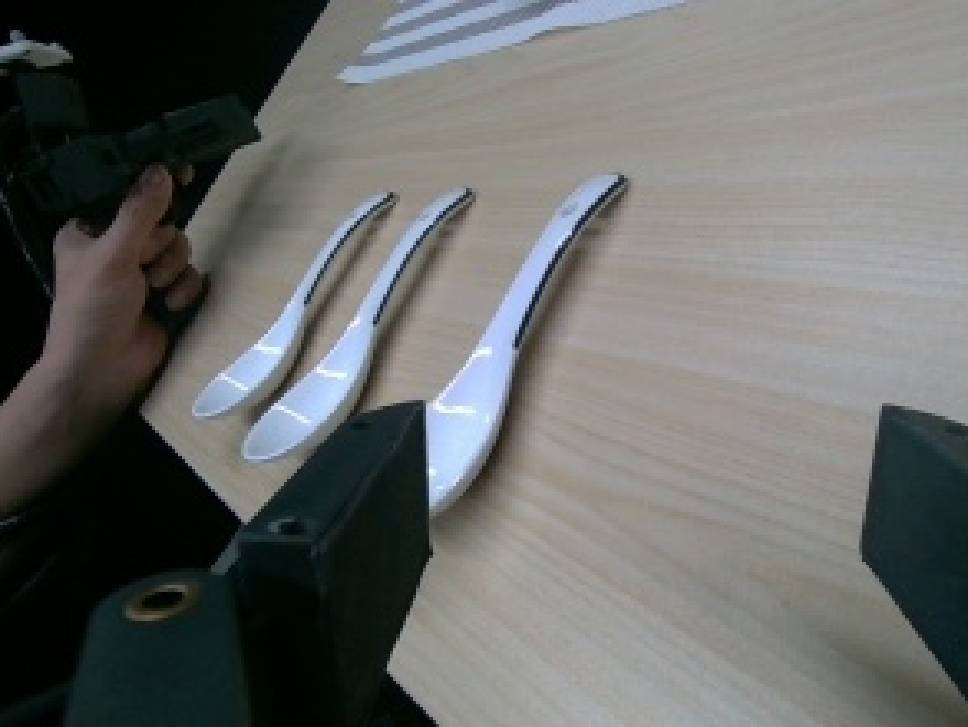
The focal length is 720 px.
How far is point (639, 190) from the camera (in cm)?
22.6
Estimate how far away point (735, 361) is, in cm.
17.3
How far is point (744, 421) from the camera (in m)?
0.16
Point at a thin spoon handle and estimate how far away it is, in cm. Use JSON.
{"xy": [523, 305], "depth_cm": 21.5}
